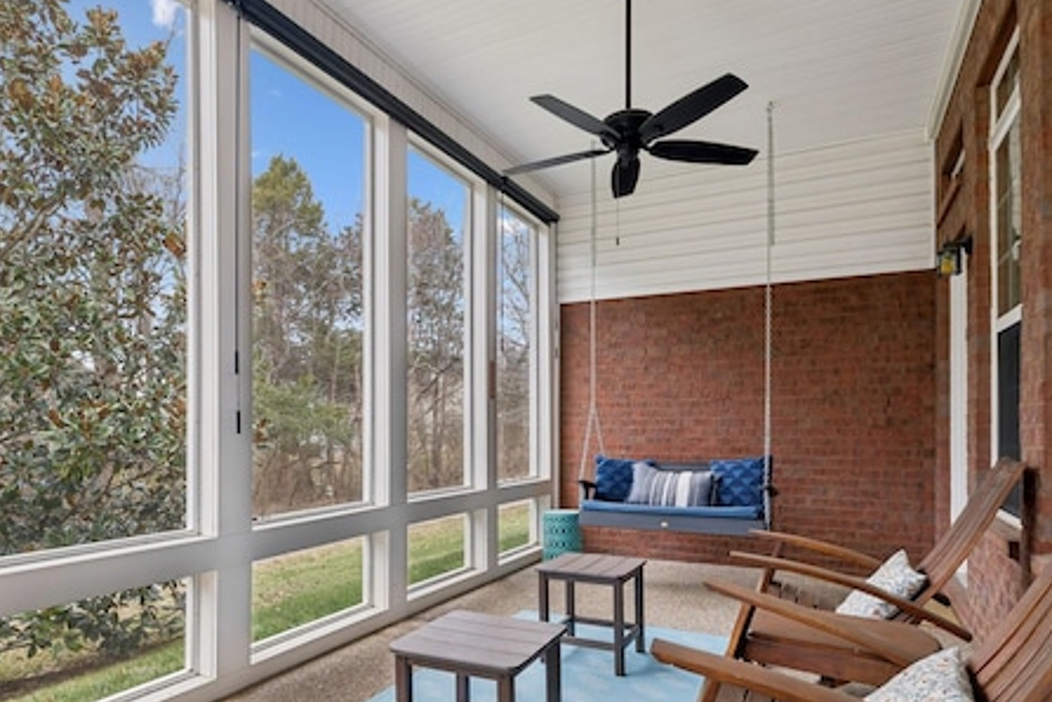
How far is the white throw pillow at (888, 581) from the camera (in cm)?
284.0
